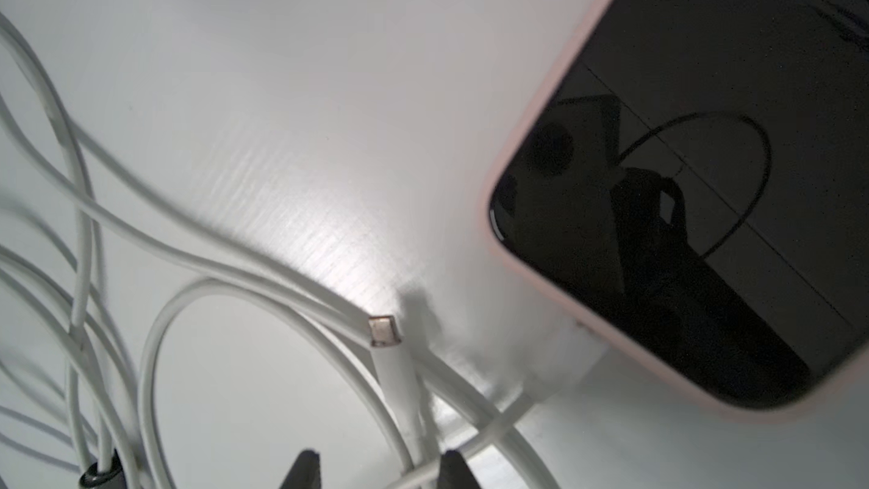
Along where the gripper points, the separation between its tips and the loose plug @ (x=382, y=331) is 3.2 cm.
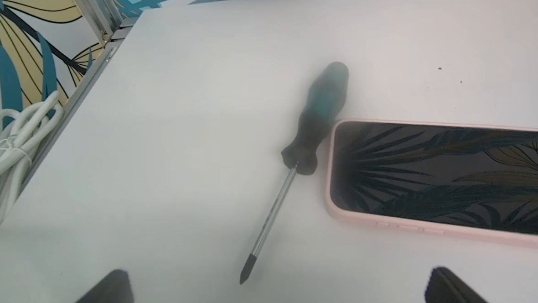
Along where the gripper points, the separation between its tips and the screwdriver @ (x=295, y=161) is 11.5 cm.
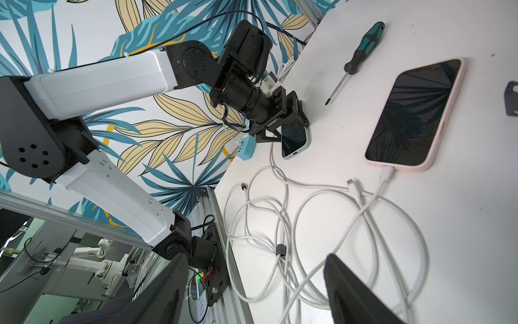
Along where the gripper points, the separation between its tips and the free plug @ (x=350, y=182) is 16.3 cm.
